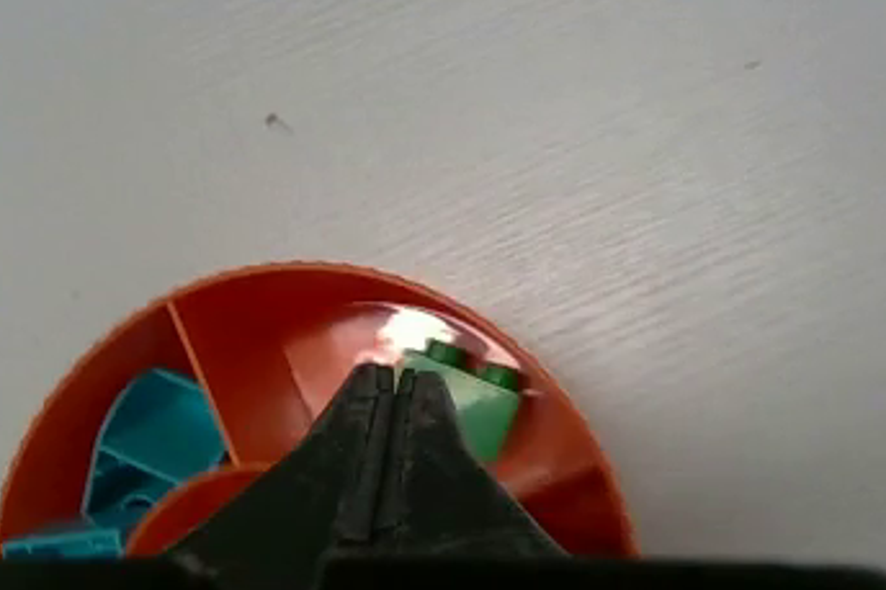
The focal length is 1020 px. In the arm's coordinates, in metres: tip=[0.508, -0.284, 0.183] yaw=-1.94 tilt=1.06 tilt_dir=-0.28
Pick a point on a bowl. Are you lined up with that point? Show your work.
Bowl: at (240, 349)
Spot straight below the gripper: (507, 417)
Gap right in the image: about -0.054 m
Gap up in the image: about 0.015 m
Image right, in the arm's axes = (cos(yaw), sin(yaw)) = (cos(-1.94), sin(-1.94)) = (-0.361, -0.933)
Image up, in the arm's axes = (-sin(yaw), cos(yaw)) = (0.933, -0.361)
Move = gap right * image right + gap up * image up = -0.054 * (-0.361, -0.933) + 0.015 * (0.933, -0.361) = (0.033, 0.045) m
New position = tip + move = (0.508, -0.284) + (0.033, 0.045) = (0.541, -0.239) m
Length of the move = sqrt(0.033^2 + 0.045^2) = 0.056 m
Lined up (within 0.02 m)? 0.056 >= 0.02, so no
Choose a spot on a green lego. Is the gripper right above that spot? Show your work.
Green lego: at (475, 387)
Spot straight below the gripper: (507, 417)
Gap right in the image: about 0.001 m
Gap up in the image: about 0.005 m
Image right, in the arm's axes = (cos(yaw), sin(yaw)) = (cos(-1.94), sin(-1.94)) = (-0.361, -0.933)
Image up, in the arm's axes = (-sin(yaw), cos(yaw)) = (0.933, -0.361)
Move = gap right * image right + gap up * image up = 0.001 * (-0.361, -0.933) + 0.005 * (0.933, -0.361) = (0.004, -0.003) m
New position = tip + move = (0.508, -0.284) + (0.004, -0.003) = (0.512, -0.287) m
Length of the move = sqrt(0.004^2 + (-0.003)^2) = 0.005 m
Lined up (within 0.02 m)? 0.005 < 0.02, so yes
